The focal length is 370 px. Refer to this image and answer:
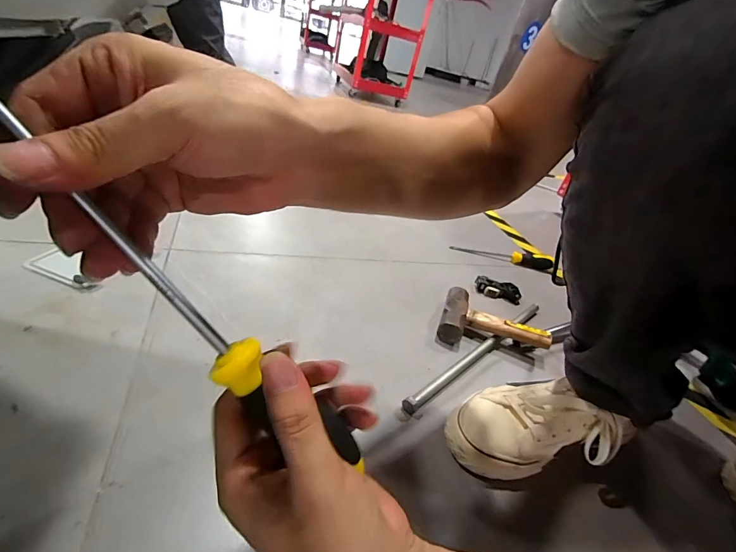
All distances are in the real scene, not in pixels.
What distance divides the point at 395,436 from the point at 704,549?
1.124 ft

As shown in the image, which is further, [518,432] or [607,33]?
[518,432]

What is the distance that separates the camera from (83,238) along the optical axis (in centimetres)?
13.9

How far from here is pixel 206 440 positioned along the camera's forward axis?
35.4cm

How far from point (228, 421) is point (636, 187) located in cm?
23.6

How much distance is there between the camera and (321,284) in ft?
2.048

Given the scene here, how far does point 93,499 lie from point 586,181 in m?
0.428

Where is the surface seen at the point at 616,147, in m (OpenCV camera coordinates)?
(0.127, -0.066, 0.186)

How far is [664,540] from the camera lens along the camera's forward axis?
38.6 cm

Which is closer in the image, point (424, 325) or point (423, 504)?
point (423, 504)

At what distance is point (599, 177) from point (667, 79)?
50mm

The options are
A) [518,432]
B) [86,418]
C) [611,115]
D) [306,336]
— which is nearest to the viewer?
[611,115]

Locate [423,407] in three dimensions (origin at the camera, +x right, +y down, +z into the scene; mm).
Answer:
(69, 161, 453)

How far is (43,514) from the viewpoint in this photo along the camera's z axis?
28.3cm

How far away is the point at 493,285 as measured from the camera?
70.2 centimetres

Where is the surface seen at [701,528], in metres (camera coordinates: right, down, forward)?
(0.371, 0.281, 0.409)

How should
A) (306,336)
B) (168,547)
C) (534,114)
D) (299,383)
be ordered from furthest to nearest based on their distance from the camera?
(306,336)
(168,547)
(534,114)
(299,383)

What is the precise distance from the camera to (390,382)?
47.8 centimetres

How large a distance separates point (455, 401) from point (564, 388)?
129 mm

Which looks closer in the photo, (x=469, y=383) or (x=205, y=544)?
(x=205, y=544)

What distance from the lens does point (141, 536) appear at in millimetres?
289

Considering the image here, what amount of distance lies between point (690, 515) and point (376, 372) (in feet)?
1.285

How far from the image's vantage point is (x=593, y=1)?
198mm
